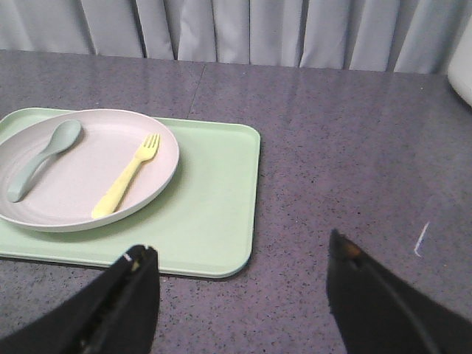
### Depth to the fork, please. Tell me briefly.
Depth: 16.2 in.

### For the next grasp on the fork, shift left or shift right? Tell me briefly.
My answer: left.

